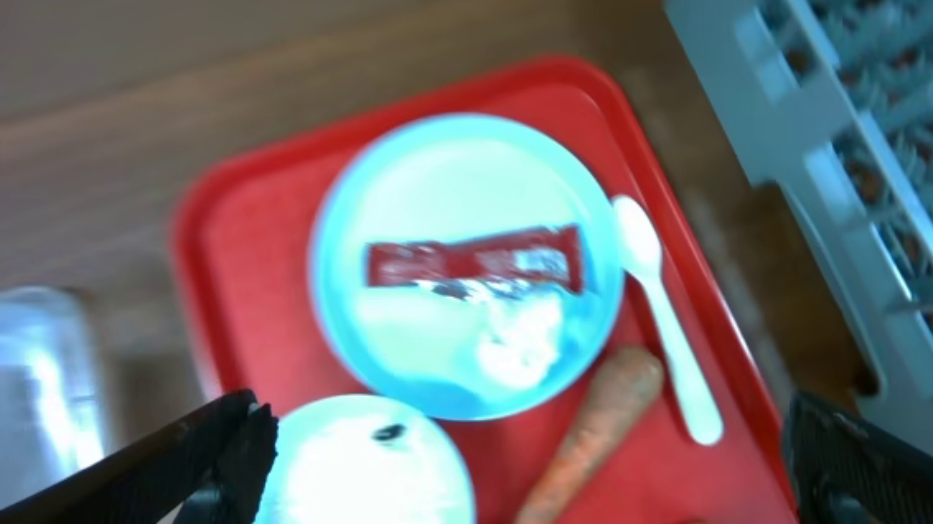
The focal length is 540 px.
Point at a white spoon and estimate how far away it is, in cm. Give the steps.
Position in the image: (642, 244)
Edges: (622, 197), (708, 444)
Span in pixels = √((708 − 622)² + (444 − 197)²) = 262 px
Physical span ≈ 15.9 cm
Distance from the camera = focal length × physical span / span in pixels = 540 × 15.9 / 262 = 32.8 cm
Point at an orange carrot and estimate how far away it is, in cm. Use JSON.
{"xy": [627, 383], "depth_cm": 29.9}
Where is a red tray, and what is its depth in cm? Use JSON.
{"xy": [670, 481], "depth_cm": 31.9}
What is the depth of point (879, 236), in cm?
29.4
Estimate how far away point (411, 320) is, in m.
0.326
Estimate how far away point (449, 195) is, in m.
0.346
